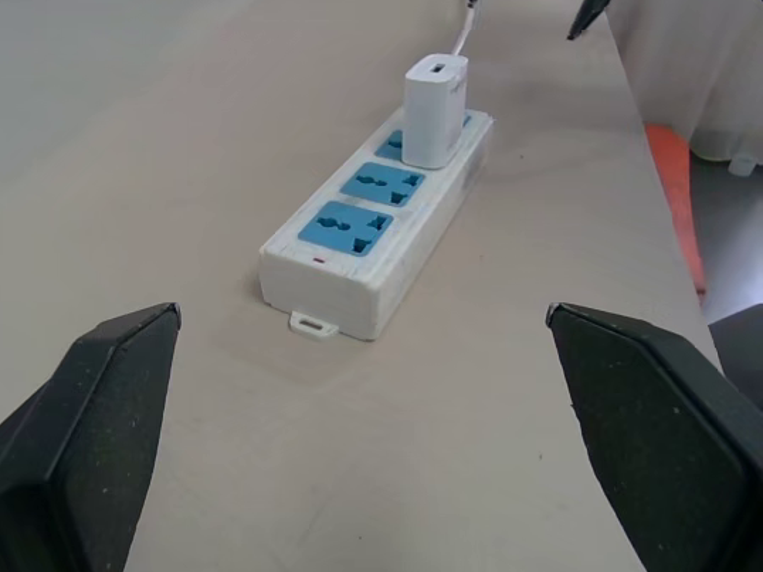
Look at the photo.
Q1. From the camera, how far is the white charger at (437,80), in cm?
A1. 25.8 cm

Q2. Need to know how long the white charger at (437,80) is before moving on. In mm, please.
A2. 57 mm

